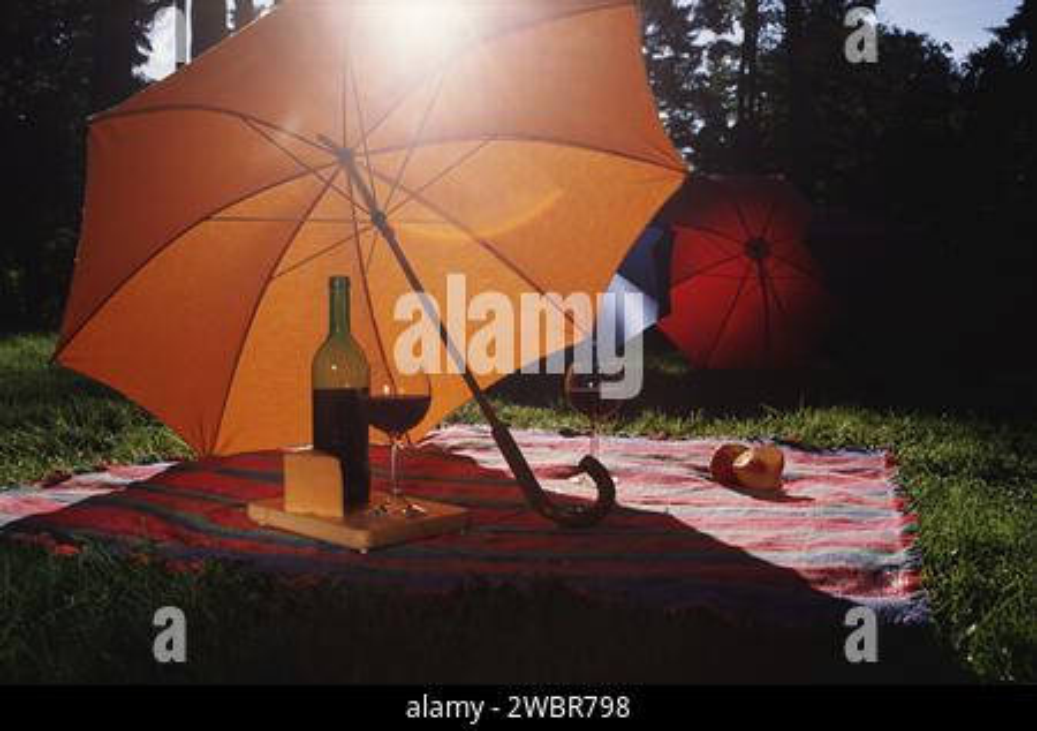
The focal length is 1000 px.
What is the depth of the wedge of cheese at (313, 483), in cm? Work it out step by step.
Edges: (313, 449), (313, 515)
Real size ≈ 19.9 cm
Size in pixels = 515 − 449 = 66 px
Distance = focal length × real size / size in pixels = 1000 × 19.9 / 66 = 301.5 cm
